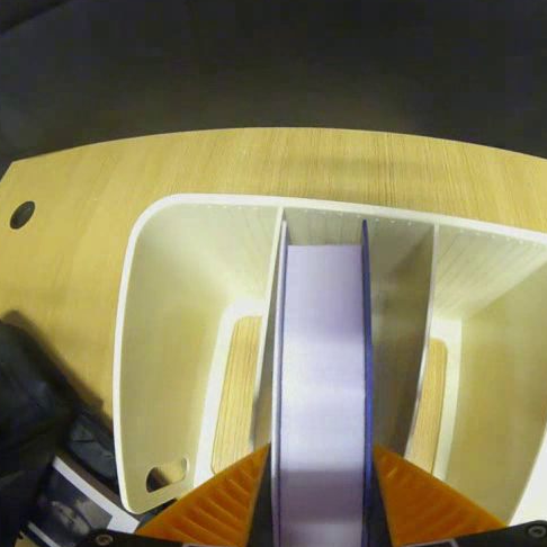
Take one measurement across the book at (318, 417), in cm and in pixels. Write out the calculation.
True size: about 4.0 cm
Edges: (273, 418), (373, 417)
Size in the image = sqrt((373 - 273)^2 + (418 - 417)^2) = 100 px
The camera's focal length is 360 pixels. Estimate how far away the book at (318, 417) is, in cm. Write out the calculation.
Distance from the camera = focal length * true size / size in the image = 360 * 4.0 / 100 = 14.4 cm
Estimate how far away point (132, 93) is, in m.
0.316
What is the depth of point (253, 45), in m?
0.246
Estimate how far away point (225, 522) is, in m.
0.089
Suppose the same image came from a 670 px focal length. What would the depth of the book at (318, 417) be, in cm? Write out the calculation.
Distance from the camera = focal length * true size / size in the image = 670 * 4.0 / 100 = 26.8 cm
